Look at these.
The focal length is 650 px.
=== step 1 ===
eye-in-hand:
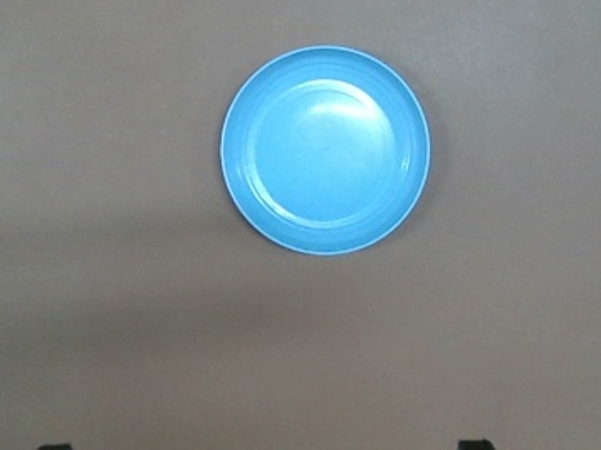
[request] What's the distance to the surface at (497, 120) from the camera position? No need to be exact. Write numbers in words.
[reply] Six hundred twenty-three millimetres.
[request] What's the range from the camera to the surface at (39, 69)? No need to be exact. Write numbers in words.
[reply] Six hundred thirty-eight millimetres.
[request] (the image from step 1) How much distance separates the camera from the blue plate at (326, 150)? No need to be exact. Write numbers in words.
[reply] Six hundred twenty-nine millimetres.
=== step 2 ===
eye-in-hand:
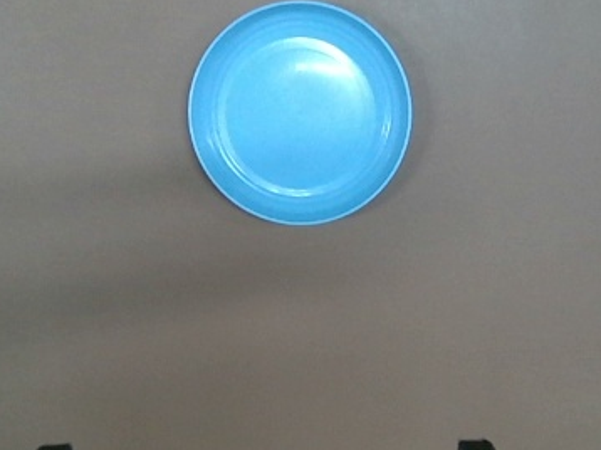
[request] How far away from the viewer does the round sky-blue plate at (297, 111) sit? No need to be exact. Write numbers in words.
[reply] Five hundred eighty-nine millimetres.
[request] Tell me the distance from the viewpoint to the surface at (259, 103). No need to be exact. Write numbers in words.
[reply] Five hundred eighty-eight millimetres.
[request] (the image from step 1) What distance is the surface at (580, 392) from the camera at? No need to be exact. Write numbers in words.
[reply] Six hundred sixty-three millimetres.
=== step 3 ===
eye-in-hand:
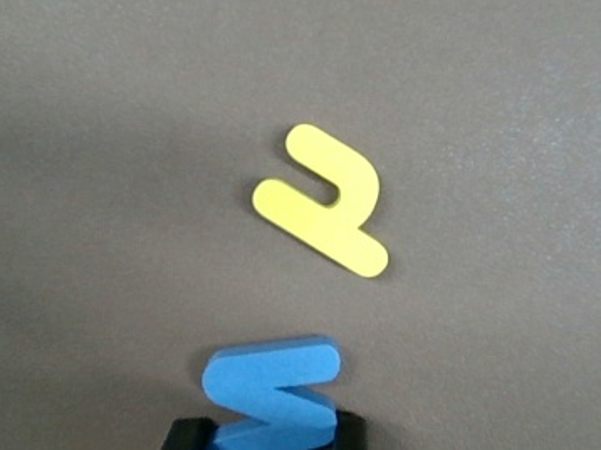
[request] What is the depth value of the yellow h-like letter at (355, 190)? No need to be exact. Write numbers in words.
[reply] One hundred forty-six millimetres.
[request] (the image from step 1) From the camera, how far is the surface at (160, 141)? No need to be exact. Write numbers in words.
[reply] Six hundred forty-three millimetres.
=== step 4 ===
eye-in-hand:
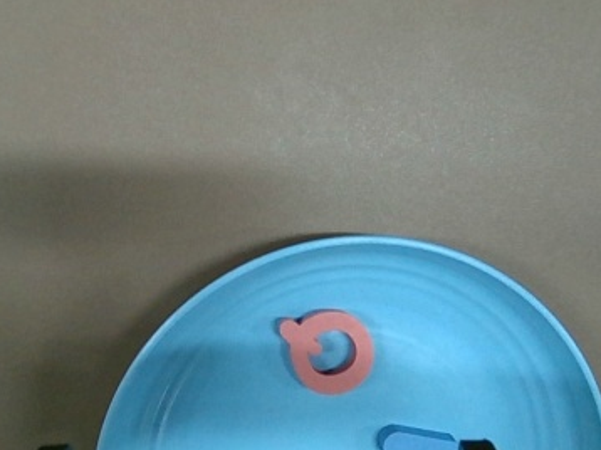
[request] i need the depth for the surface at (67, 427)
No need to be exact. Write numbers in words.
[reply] Two hundred fifty-five millimetres.
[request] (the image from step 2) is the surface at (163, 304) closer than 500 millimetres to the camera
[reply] No.
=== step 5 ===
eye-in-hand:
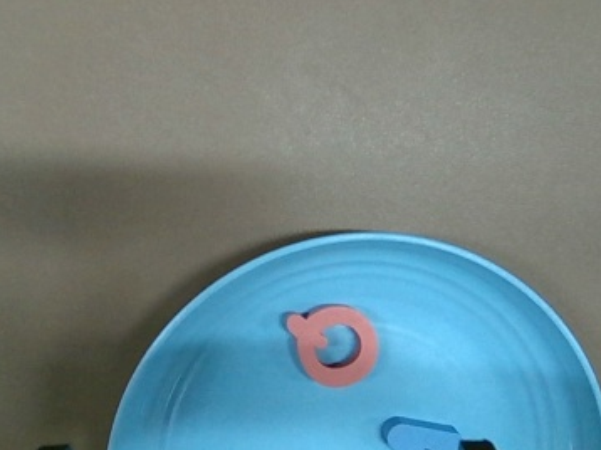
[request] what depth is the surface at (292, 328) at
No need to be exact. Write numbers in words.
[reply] Two hundred fifty-six millimetres.
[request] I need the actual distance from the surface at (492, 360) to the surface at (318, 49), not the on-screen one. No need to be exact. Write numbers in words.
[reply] One hundred forty-five millimetres.
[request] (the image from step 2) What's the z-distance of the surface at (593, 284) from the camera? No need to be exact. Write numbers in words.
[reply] Six hundred twenty-one millimetres.
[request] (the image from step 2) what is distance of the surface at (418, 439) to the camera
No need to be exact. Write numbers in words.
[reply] Six hundred sixty-eight millimetres.
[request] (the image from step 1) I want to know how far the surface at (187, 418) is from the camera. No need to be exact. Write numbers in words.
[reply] Six hundred ninety millimetres.
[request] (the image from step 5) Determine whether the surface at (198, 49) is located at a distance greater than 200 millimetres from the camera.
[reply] Yes.
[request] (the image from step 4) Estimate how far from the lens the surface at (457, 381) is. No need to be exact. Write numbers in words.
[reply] Two hundred sixty-one millimetres.
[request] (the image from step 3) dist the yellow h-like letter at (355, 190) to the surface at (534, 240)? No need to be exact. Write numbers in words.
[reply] Forty-six millimetres.
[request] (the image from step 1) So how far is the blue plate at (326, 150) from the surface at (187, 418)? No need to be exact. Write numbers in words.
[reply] Three hundred nineteen millimetres.
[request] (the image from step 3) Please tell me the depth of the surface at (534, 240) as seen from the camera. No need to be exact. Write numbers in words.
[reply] One hundred fifty-four millimetres.
